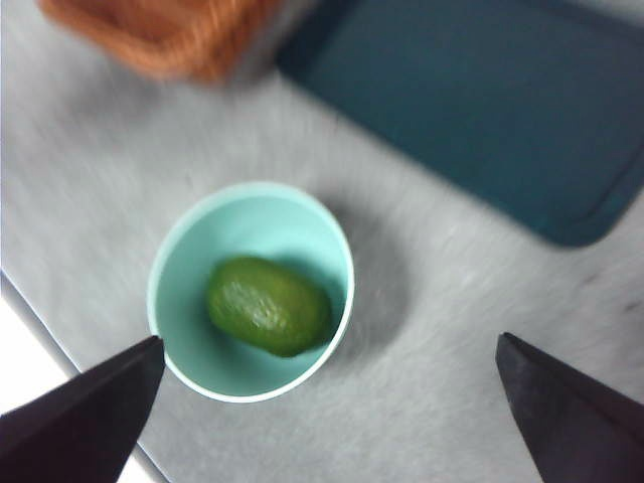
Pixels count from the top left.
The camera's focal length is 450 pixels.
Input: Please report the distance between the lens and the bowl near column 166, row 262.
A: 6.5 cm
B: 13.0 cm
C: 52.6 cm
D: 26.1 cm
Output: D
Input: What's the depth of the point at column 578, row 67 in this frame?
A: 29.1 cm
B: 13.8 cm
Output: A
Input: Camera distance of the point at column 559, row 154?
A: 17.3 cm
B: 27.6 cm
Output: B
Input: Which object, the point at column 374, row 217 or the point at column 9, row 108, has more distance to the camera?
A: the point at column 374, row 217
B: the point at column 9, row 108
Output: B
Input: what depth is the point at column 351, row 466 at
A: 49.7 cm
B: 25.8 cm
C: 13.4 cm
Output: B
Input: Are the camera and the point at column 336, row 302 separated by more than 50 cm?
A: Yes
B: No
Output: B
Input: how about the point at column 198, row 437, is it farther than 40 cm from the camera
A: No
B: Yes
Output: A
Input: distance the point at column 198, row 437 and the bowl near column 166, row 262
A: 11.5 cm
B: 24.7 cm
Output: A
